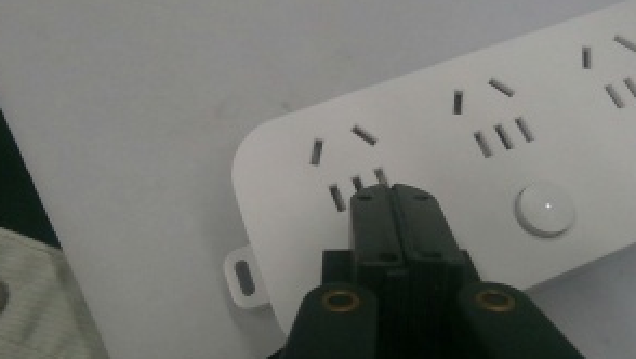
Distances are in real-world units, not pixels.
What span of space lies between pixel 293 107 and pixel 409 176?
61mm

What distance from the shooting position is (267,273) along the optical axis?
114mm

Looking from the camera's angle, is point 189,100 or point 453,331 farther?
point 189,100

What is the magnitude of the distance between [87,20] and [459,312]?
0.587ft

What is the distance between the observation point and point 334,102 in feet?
0.434

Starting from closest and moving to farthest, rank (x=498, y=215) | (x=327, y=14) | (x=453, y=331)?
1. (x=453, y=331)
2. (x=498, y=215)
3. (x=327, y=14)

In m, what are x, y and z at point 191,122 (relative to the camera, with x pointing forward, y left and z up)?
(0.167, 0.044, 0.020)

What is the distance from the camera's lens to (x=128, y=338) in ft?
0.460

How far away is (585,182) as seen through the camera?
12.0cm

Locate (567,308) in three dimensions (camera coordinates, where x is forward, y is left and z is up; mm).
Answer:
(137, -76, -39)

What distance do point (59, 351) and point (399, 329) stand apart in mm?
159

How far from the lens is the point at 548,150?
0.406 ft

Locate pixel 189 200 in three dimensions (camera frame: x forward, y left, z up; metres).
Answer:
(0.156, 0.042, -0.007)

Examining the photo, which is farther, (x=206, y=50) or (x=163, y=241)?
(x=206, y=50)

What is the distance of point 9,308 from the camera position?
0.600ft

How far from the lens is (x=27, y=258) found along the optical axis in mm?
191

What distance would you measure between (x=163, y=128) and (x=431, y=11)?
0.109m

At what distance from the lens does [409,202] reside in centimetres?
9.1

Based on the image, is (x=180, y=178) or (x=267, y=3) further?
(x=267, y=3)

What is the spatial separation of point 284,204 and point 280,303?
2.5cm

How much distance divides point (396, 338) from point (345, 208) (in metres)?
0.048

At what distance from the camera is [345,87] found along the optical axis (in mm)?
170

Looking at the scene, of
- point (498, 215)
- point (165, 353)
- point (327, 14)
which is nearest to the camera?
point (498, 215)
